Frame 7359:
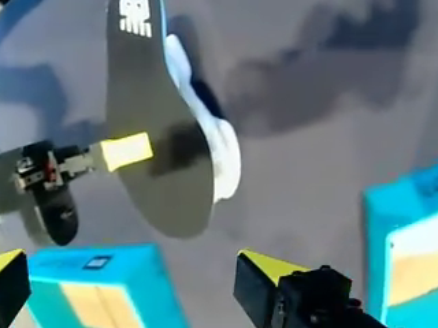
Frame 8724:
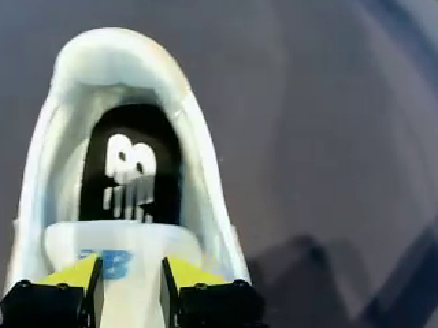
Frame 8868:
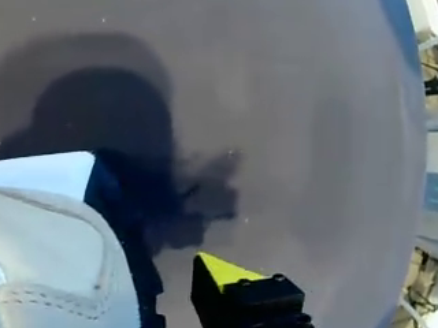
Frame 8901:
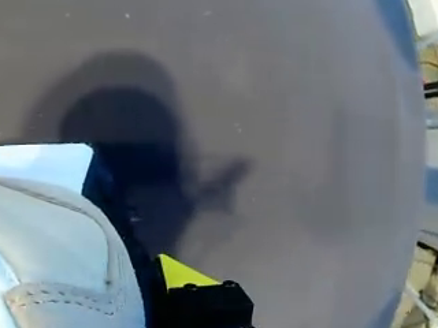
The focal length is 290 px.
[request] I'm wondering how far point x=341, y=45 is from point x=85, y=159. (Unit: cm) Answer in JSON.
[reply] {"answer_cm": 21.3}
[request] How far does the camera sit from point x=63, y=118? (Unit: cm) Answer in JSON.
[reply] {"answer_cm": 14.5}
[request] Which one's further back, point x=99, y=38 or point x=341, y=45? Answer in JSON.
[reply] {"answer": "point x=341, y=45"}
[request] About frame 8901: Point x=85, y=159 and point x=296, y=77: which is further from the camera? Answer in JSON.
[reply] {"answer": "point x=296, y=77"}
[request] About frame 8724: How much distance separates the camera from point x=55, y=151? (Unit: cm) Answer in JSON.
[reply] {"answer_cm": 11.7}
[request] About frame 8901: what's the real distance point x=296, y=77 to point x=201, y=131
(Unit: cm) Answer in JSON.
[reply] {"answer_cm": 8.2}
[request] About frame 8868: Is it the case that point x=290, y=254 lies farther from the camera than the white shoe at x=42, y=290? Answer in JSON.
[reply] {"answer": true}
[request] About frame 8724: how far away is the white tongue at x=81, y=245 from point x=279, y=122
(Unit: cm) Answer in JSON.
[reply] {"answer_cm": 17.4}
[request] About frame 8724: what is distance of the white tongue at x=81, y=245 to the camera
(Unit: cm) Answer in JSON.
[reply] {"answer_cm": 10.8}
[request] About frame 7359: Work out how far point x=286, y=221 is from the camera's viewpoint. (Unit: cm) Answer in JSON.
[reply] {"answer_cm": 50.0}
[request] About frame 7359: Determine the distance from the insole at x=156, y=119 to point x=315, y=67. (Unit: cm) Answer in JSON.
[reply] {"answer_cm": 29.5}
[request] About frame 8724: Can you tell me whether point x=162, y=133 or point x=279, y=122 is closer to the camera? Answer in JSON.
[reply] {"answer": "point x=162, y=133"}
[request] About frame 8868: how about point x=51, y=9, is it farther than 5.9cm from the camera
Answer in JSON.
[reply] {"answer": true}
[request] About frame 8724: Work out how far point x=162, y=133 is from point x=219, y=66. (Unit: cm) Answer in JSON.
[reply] {"answer_cm": 9.4}
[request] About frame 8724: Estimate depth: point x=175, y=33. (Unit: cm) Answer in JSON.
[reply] {"answer_cm": 23.0}
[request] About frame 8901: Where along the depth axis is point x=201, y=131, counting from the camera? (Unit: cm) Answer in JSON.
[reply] {"answer_cm": 17.4}
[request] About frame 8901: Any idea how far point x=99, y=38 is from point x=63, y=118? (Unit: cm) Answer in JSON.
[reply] {"answer_cm": 5.3}
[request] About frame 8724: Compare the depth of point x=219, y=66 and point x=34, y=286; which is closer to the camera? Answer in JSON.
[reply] {"answer": "point x=34, y=286"}
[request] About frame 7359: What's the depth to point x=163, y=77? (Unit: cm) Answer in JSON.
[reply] {"answer_cm": 23.8}
